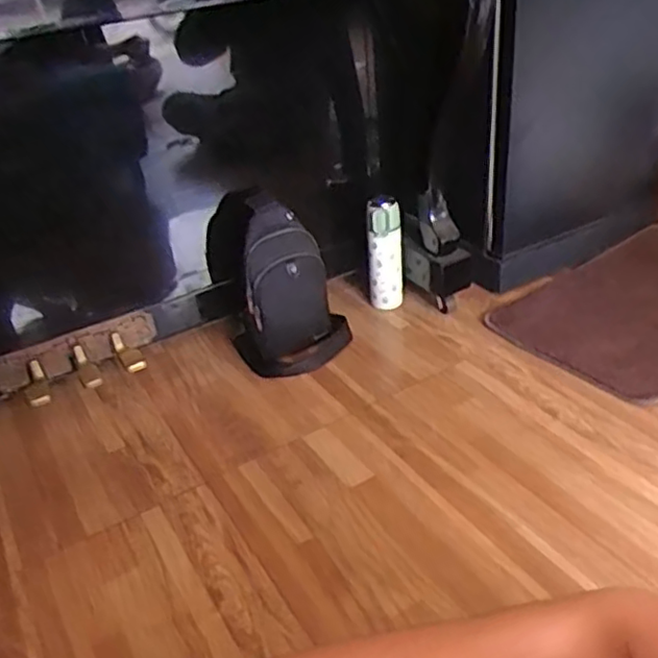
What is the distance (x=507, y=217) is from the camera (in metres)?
1.357

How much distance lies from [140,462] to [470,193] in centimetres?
78.3

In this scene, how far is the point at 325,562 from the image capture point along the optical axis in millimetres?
897

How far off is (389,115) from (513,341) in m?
0.556

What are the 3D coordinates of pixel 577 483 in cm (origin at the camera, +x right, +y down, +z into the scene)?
(36.0, 22.4, 96.5)

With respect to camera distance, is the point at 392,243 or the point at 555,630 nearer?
the point at 555,630

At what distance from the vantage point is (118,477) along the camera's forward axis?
110.2 cm

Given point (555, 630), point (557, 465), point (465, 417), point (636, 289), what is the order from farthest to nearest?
point (636, 289), point (465, 417), point (557, 465), point (555, 630)

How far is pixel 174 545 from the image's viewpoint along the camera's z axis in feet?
3.075

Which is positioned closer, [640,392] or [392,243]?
[640,392]

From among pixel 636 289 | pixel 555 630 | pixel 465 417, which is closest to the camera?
pixel 555 630

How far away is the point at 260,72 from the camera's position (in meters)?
1.360

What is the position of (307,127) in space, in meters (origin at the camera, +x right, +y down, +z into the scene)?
(-0.050, -0.457, 1.534)

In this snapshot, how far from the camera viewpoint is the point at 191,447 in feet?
3.837

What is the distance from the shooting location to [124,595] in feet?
2.907

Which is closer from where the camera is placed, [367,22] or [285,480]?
[285,480]

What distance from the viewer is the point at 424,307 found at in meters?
1.416

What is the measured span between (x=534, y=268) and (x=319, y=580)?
862 mm

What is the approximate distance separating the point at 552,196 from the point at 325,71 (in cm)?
52.9

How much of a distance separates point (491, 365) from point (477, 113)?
0.450 meters

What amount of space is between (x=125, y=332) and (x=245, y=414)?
329 millimetres

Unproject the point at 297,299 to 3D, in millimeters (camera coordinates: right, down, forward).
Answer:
(-60, -56, 1284)

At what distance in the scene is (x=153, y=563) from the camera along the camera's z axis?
923mm
